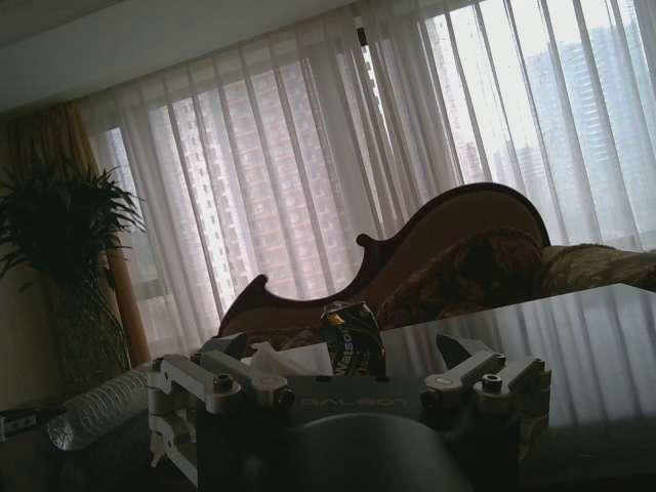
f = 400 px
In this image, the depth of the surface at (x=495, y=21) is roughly 233cm.
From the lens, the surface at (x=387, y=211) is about 248cm away.
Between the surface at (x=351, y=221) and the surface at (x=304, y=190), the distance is 36cm.
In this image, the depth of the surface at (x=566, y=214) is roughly 231cm.
